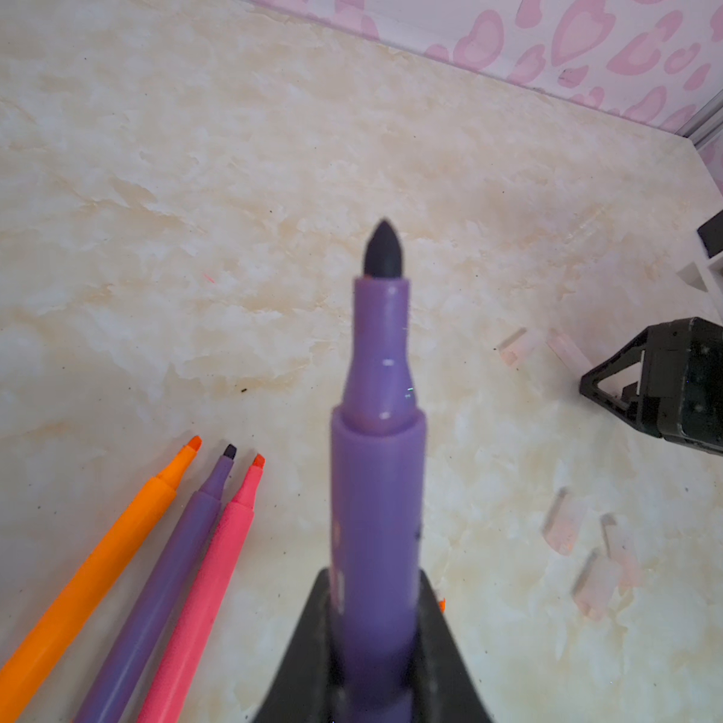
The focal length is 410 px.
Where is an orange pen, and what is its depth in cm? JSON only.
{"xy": [12, 688], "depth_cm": 15.0}
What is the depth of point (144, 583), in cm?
18.6
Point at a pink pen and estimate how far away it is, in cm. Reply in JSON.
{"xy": [209, 588], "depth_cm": 18.3}
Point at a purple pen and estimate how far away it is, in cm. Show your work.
Position in the image: (366, 628)
Endpoints: (331, 471), (423, 471)
Size in the image = 423 - 331 = 92 px
True size ≈ 1.3 cm
Depth = focal length × true size / size in the image = 410 × 1.3 / 92 = 5.8 cm
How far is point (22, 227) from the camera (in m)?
0.228
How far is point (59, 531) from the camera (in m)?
0.183
